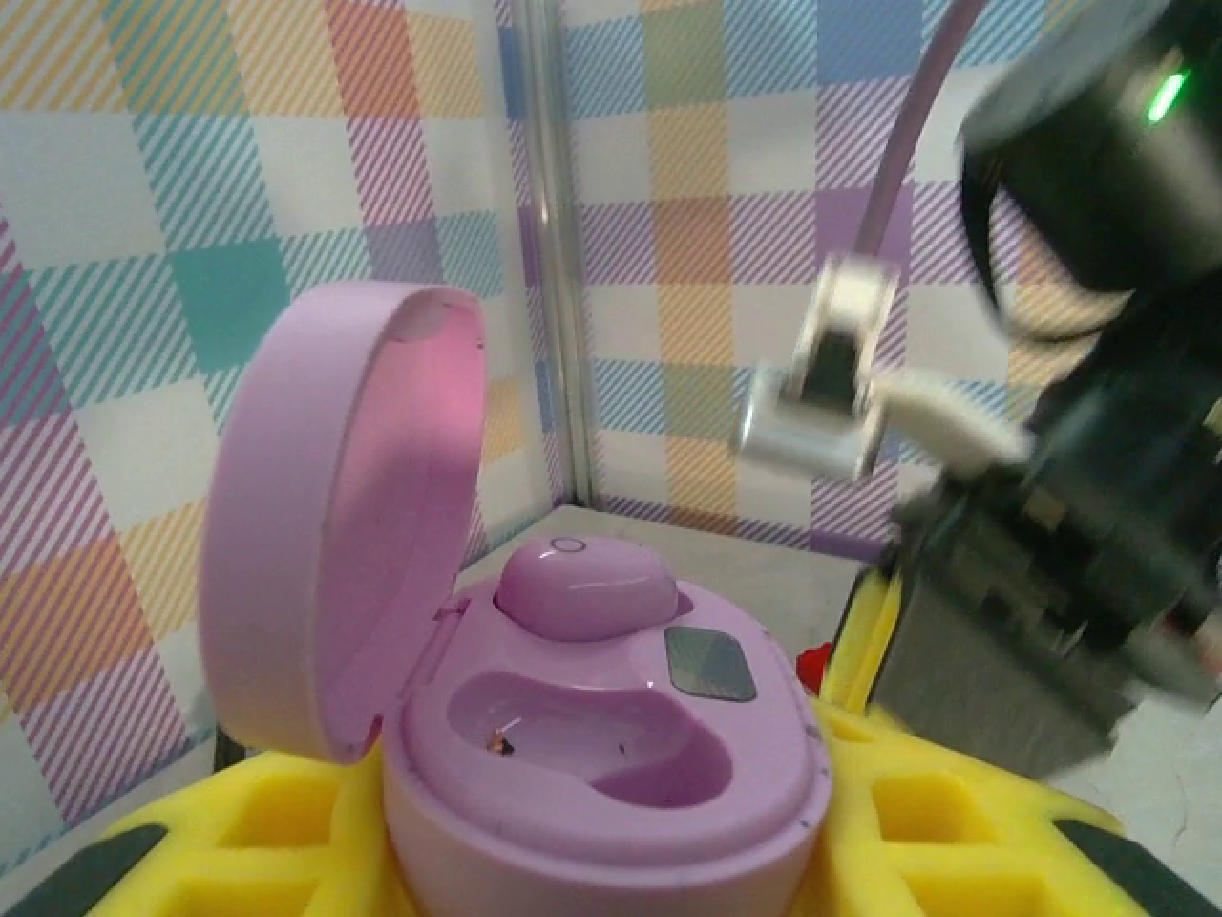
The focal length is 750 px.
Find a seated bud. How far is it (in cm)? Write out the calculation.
Pixel: (579, 583)
Opposite edges: (497, 589), (676, 589)
Apparent size = 676 − 497 = 179 px
True size ≈ 2.1 cm
Depth = focal length × true size ÷ apparent size = 750 × 2.1 ÷ 179 = 8.8 cm
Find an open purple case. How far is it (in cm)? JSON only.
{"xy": [640, 818], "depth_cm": 5.2}
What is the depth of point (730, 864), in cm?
5.1
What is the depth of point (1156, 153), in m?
0.169
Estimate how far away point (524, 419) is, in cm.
88.0
